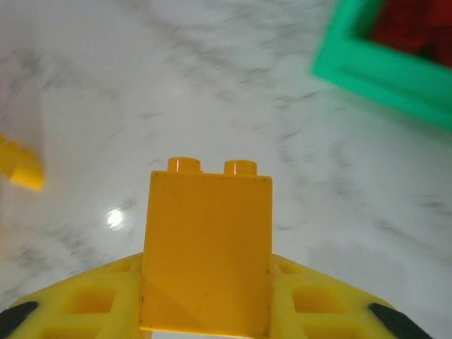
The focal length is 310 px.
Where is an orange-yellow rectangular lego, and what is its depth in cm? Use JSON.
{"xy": [206, 284], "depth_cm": 7.1}
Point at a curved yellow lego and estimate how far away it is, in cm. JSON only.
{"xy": [14, 161], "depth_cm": 21.4}
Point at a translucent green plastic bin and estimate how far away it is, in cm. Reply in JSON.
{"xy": [406, 82], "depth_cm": 17.4}
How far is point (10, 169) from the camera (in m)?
0.213
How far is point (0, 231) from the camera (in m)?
0.234
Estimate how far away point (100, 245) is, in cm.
21.5
